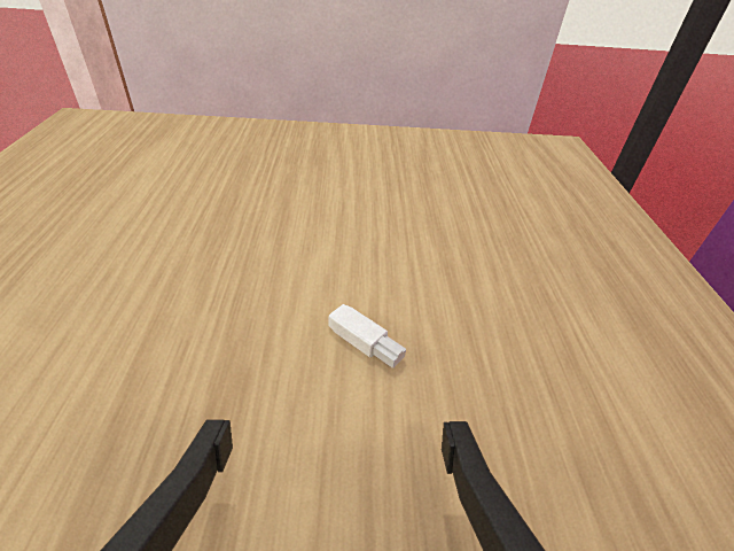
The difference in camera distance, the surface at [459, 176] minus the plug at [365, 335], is 17.7 cm.
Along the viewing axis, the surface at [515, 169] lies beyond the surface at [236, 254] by 12.8 cm.
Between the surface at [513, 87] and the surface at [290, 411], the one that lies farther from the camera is the surface at [513, 87].
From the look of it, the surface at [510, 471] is 20.8 cm from the camera.
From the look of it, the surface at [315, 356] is 25.2 cm from the camera.
